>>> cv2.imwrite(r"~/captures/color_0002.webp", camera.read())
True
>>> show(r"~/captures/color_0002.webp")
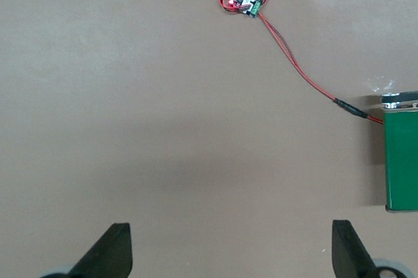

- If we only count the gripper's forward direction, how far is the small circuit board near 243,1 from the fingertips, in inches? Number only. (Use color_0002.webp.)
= 15.7
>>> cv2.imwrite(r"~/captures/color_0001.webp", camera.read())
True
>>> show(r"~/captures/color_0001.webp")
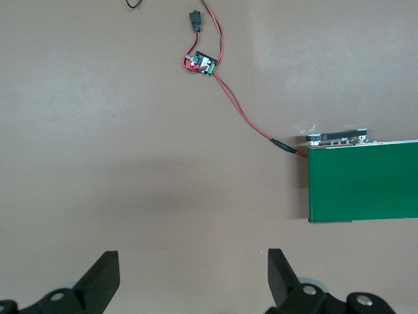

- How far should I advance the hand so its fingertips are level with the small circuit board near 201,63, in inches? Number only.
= 15.0
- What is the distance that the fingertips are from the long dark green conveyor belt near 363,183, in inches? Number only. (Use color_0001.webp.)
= 17.1
